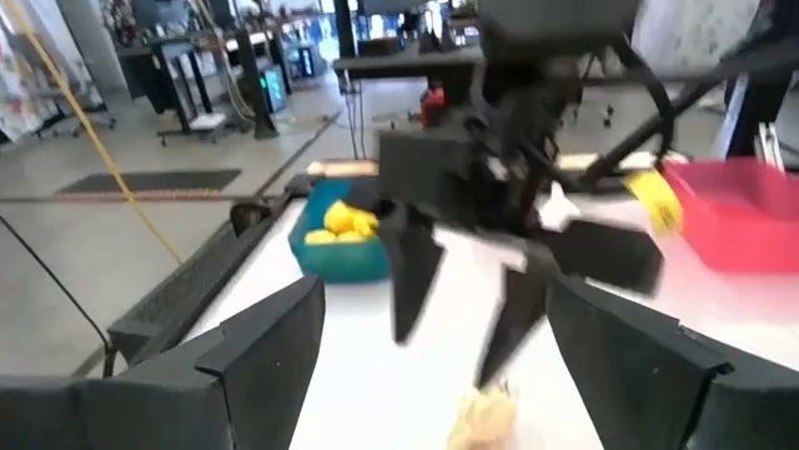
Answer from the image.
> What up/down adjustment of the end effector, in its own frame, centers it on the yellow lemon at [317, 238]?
Shift 5.3 inches down.
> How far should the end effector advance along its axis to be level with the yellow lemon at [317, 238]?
Estimated 15.3 inches.
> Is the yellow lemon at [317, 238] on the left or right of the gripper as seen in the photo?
It's left for the yellow lemon at [317, 238].
